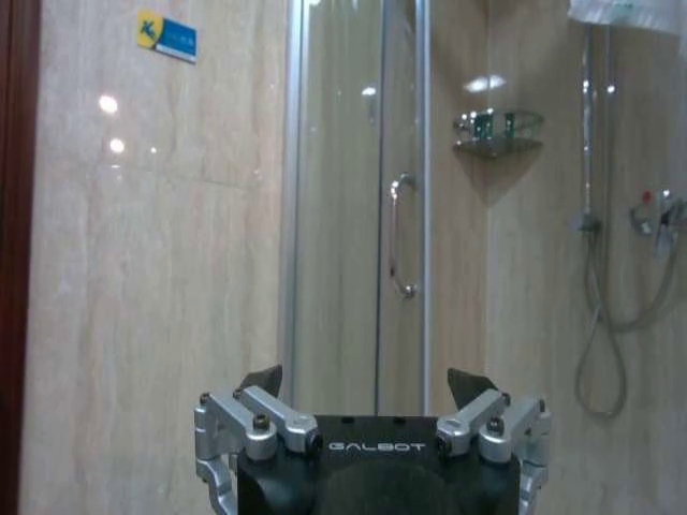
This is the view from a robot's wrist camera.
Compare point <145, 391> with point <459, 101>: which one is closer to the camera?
Point <145, 391>

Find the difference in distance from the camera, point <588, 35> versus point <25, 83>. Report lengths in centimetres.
45.7 centimeters

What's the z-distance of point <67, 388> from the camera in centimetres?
69.1 centimeters

